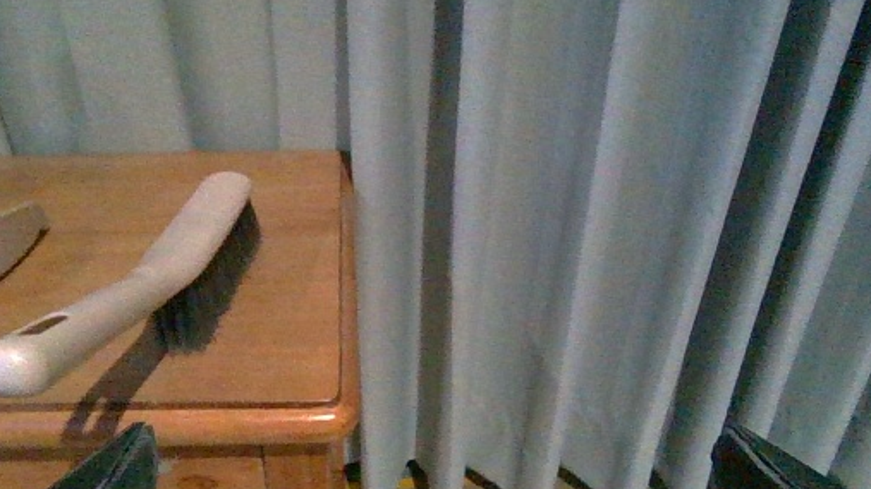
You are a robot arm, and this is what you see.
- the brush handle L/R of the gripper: left
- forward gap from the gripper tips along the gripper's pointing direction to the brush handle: 13 cm
